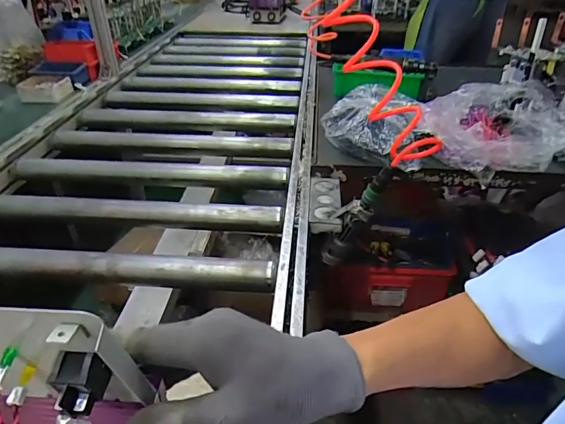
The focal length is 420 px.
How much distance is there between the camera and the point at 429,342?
32.6cm

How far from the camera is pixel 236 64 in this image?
1.462 metres

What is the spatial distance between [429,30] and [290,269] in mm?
1583

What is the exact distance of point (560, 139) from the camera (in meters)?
0.774

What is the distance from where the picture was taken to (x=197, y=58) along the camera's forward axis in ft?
4.906

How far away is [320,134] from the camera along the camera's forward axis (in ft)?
3.000

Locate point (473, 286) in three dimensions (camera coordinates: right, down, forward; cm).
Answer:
(17.6, 6.8, 38.7)

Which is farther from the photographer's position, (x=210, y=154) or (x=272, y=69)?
(x=272, y=69)

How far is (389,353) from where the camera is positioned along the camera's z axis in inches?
11.83

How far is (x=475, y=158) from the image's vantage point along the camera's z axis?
2.564ft

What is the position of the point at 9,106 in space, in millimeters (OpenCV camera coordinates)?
(-691, -267, 1064)

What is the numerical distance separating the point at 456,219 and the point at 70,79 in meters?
1.120

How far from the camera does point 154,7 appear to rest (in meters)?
1.761

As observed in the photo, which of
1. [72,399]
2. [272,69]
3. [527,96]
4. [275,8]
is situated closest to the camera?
[72,399]

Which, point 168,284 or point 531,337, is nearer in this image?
point 531,337

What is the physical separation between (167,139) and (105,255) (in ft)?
1.346

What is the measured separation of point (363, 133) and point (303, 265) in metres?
0.337

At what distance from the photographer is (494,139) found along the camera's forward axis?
76.9 cm

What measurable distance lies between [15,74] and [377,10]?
149.7 centimetres

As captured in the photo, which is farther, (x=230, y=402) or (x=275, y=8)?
(x=275, y=8)

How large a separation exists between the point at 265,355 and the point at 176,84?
1268 millimetres

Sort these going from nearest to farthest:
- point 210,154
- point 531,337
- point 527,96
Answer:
point 531,337
point 527,96
point 210,154

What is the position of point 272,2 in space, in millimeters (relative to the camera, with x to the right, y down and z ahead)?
(-44, -933, 1875)
